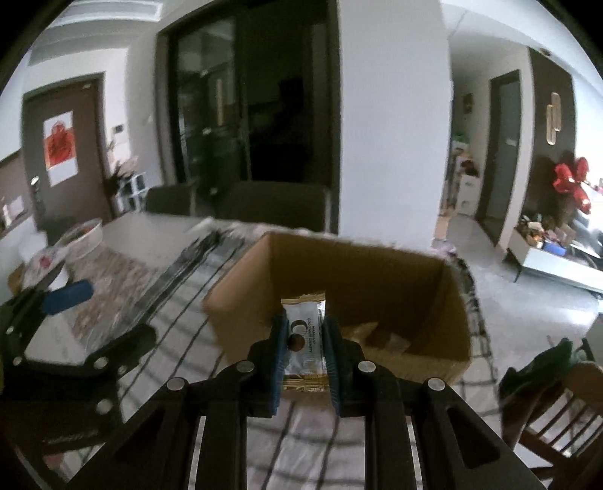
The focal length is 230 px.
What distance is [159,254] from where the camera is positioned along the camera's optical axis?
0.57 m

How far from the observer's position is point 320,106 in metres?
1.22

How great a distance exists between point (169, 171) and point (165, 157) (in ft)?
0.43

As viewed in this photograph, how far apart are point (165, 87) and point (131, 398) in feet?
7.27

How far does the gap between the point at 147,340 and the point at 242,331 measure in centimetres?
11.0

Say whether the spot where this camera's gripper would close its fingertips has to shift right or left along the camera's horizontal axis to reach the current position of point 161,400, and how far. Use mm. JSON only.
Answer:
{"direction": "left", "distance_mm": 47}

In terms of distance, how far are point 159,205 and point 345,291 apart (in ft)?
3.09

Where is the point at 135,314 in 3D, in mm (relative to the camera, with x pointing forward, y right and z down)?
(368, -342, 110)

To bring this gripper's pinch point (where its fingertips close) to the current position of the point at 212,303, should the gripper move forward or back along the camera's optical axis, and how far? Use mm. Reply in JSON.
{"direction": "forward", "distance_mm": 67}

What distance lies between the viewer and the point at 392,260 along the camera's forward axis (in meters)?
0.26

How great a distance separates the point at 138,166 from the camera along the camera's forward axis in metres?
1.67

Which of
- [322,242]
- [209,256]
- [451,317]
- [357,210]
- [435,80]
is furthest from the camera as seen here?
[357,210]

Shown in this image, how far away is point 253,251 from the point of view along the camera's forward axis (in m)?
0.27

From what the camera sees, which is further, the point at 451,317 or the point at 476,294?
the point at 476,294

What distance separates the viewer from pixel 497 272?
1620 mm

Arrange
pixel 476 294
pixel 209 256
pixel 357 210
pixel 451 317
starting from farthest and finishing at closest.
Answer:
pixel 357 210 → pixel 209 256 → pixel 476 294 → pixel 451 317

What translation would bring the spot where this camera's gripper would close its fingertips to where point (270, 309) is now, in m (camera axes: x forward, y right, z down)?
(0.219, -0.054, 0.040)

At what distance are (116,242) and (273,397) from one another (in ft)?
3.01

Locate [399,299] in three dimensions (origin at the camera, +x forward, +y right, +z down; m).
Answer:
(0.284, 0.123, 0.052)

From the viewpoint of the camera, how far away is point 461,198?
2727mm

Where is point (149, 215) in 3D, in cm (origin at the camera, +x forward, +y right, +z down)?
(87.7, -71.6, -20.5)

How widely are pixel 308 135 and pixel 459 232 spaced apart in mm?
2088

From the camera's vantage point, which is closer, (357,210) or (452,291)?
(452,291)

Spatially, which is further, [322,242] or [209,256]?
[209,256]

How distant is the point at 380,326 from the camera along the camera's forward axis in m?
0.32

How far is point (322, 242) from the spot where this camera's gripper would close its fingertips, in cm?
16.5

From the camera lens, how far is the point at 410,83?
0.87 m
